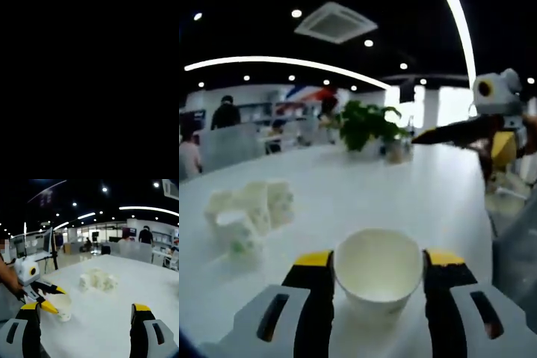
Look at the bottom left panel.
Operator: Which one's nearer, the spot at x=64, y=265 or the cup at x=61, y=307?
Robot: It looks like the cup at x=61, y=307 is nearer.
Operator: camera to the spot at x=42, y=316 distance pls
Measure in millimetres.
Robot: Maybe 229 millimetres.
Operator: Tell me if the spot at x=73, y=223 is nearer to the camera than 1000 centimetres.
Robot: Yes.
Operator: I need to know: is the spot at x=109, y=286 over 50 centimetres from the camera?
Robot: No.
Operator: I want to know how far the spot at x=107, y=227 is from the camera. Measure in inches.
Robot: That's 208.7 inches.
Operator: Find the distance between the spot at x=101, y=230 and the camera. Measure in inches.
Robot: Depth: 213.6 inches.
